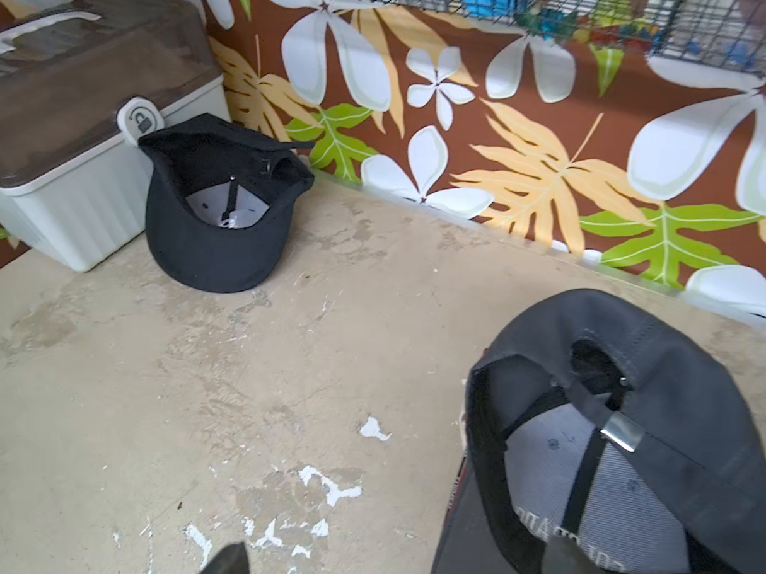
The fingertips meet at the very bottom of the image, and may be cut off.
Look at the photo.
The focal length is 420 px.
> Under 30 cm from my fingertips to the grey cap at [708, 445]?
yep
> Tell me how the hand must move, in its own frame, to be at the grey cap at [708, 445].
right by 18.9 cm, down by 8.8 cm, forward by 13.8 cm
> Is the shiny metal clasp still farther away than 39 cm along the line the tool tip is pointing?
nope
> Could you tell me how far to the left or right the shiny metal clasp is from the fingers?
right by 14.9 cm
